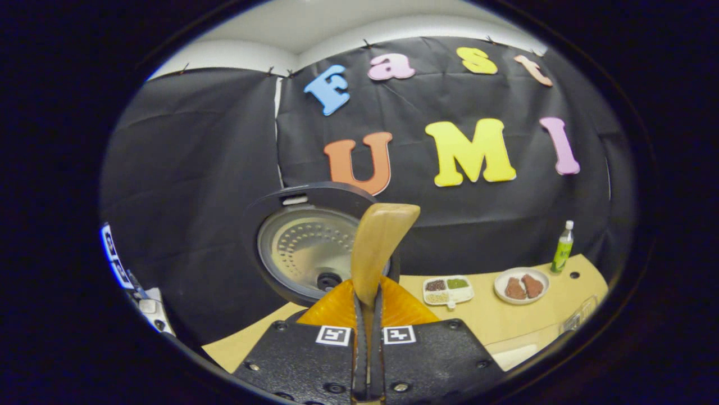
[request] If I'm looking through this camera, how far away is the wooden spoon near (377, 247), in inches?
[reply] 3.7 in
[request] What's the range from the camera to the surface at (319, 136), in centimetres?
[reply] 77.3 cm
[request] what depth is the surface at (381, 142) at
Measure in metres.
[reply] 0.690 m
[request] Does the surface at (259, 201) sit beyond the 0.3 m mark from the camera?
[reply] no
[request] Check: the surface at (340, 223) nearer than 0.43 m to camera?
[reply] yes
